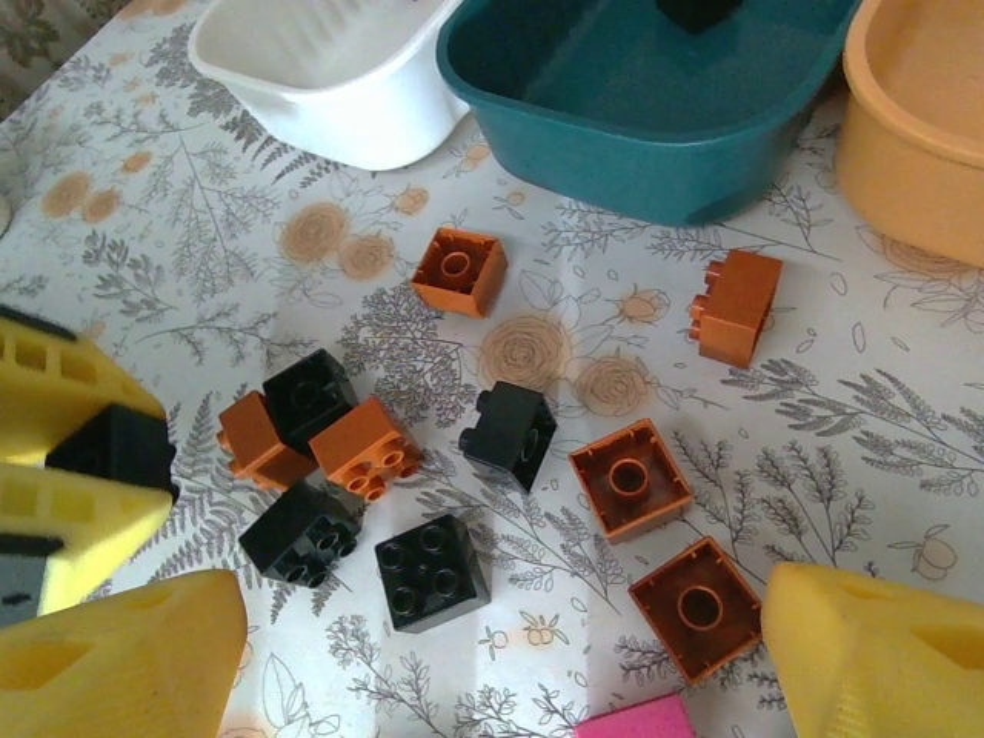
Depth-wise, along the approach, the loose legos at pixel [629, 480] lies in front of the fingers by 104 mm.
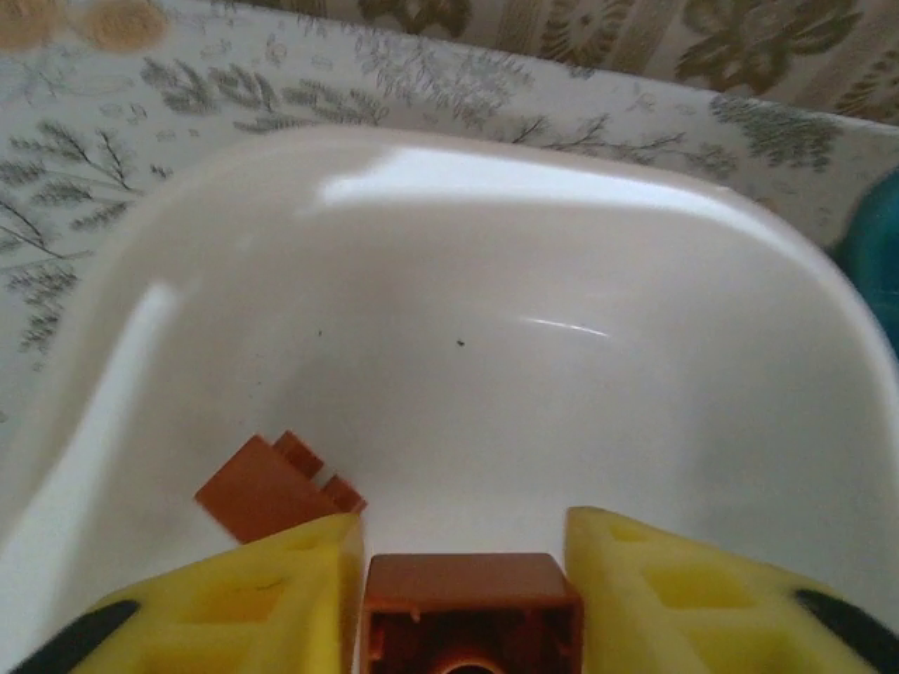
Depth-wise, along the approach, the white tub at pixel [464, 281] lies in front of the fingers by 82 mm.
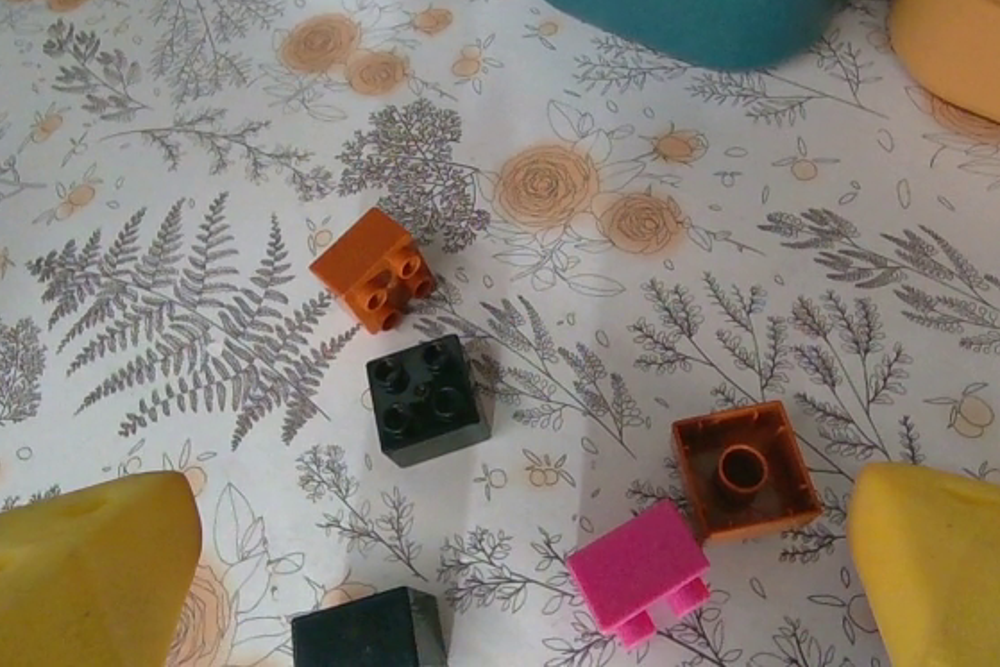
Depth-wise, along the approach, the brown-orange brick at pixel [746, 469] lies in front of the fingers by 77 mm.
